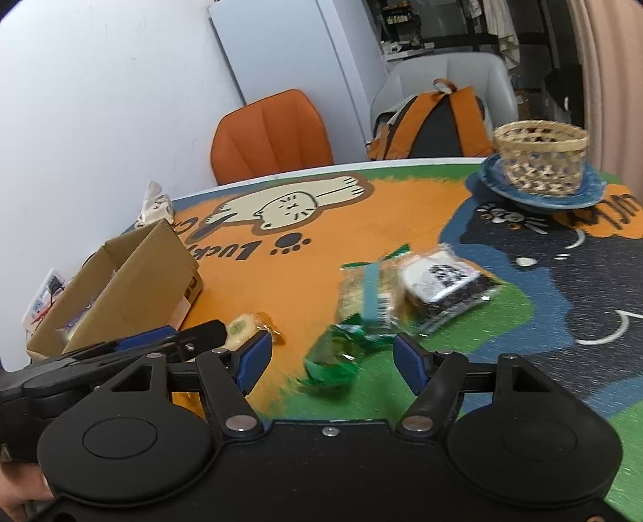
Tell me the distance from the camera to the green-banded cracker pack at [369, 293].
=> It's roughly 218 mm from the lens.
Now find how far the green-banded cracker pack at [369, 293] is from point [408, 31].
=> Roughly 3116 mm.
What distance separates the green wrapped snack at [333, 357] from the camera?
=> Close to 181 mm.
Depth estimate for the wicker basket at [540, 157], please.
=> Approximately 226 mm.
For this image, is the camera closer to the tissue pack at [155, 205] or not, when compared with the black-and-white pack at [441, 281]?
=> No
